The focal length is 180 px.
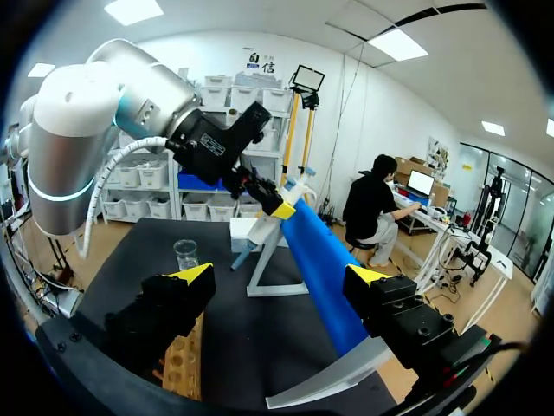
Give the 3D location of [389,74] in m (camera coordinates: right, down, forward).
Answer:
(1.862, -2.168, 2.124)

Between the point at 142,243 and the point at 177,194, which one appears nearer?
the point at 142,243

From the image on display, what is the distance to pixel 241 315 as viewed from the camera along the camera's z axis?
34.5 cm

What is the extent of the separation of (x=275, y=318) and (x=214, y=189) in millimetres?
1602

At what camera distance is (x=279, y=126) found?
211.4cm

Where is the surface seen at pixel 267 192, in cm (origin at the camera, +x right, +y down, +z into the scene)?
(-1.7, -1.2, 23.1)

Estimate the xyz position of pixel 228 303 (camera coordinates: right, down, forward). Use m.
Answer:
(-0.122, 0.239, 0.371)

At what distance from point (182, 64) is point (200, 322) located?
2650 mm

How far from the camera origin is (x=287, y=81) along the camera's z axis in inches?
78.95

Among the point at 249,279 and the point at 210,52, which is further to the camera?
the point at 210,52

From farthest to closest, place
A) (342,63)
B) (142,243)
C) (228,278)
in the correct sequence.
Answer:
(342,63), (142,243), (228,278)

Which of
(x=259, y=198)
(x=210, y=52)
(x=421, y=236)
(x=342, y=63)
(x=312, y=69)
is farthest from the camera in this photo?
(x=421, y=236)

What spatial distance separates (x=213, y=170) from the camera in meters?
0.197

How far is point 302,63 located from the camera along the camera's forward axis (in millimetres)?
1942

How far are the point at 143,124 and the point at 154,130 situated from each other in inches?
0.68

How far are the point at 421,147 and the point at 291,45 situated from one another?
316.5cm

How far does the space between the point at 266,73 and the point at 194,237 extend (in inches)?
86.76

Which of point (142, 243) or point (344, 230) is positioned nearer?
point (142, 243)

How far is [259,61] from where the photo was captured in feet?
5.982

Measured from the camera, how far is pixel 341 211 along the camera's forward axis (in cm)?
288.5

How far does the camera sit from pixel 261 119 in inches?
7.49

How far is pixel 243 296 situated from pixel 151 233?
0.451 m

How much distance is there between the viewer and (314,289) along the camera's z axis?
183mm
